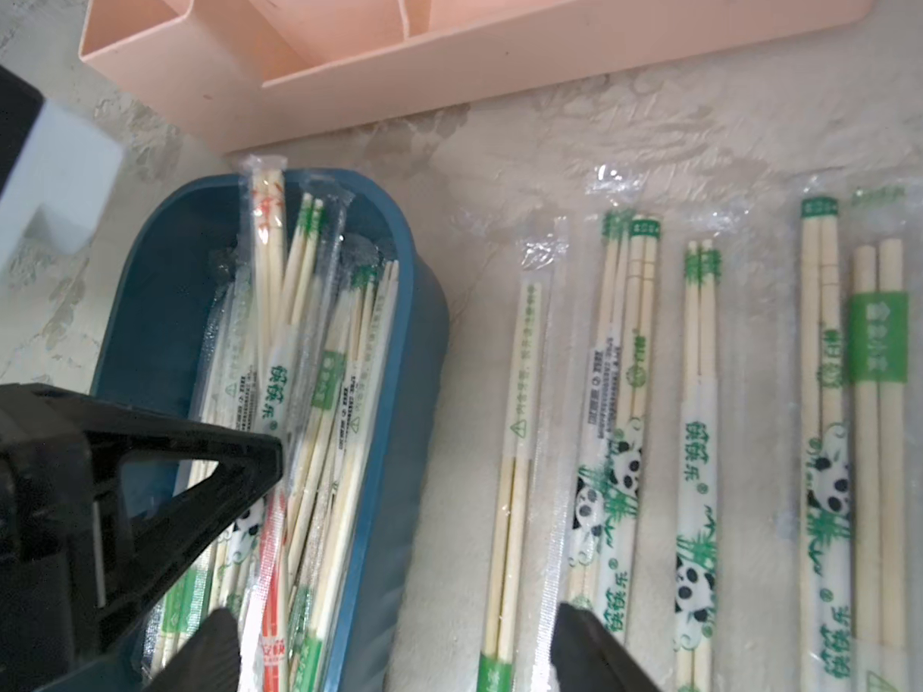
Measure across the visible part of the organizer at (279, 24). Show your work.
Real span ≈ 32.5 cm
Edges: (83, 30), (810, 30)
Span in the image = 810 − 83 = 727 px
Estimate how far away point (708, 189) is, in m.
0.20
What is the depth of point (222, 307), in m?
0.29
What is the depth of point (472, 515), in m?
0.22
